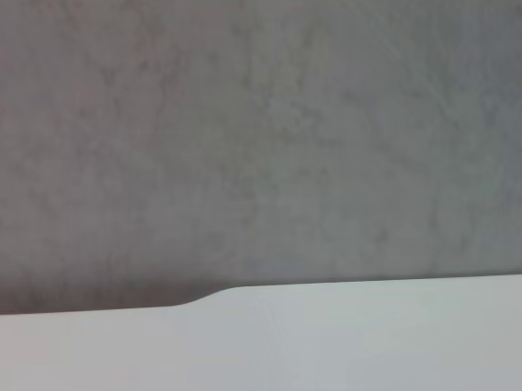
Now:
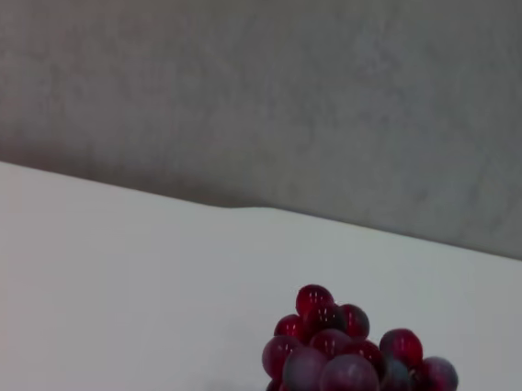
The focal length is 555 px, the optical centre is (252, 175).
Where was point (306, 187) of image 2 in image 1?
[262, 257]
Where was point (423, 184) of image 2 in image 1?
[379, 226]
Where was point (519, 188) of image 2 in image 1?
[475, 206]
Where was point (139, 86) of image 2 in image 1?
[59, 200]
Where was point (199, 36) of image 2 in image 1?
[108, 135]
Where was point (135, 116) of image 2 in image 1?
[64, 230]
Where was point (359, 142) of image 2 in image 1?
[303, 200]
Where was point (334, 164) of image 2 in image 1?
[284, 228]
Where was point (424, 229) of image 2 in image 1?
[392, 268]
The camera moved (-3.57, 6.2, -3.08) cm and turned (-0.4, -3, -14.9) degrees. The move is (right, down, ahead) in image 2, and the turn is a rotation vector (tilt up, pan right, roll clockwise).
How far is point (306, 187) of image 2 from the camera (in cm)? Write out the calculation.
Same point in image 1: (262, 257)
Lens distortion: small
Without the rotation = (262, 257) rotated by (0.4, 3, 14.9) degrees = (270, 257)
Shift in y = 257 - 187 = 70 px
Pixels from centre = 257 - 175 = 82 px
Depth = (focal length * move down - pixels from centre * move ahead) / shift = (555 * 6.2 - 82 * (-3.08)) / 70 = (3441 - (-252.56)) / 70 = 3693.56 / 70 = 52.8 cm
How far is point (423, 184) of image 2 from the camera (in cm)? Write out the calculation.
Same point in image 1: (379, 226)
Lens distortion: small
Without the rotation = (379, 226) rotated by (0.4, 3, 14.9) degrees = (392, 258)
Shift in y = 258 - 184 = 74 px
Pixels from centre = 258 - 175 = 83 px
Depth = (focal length * move down - pixels from centre * move ahead) / shift = (555 * 6.2 - 83 * (-3.08)) / 74 = (3441 - (-255.64)) / 74 = 3696.64 / 74 = 50.0 cm
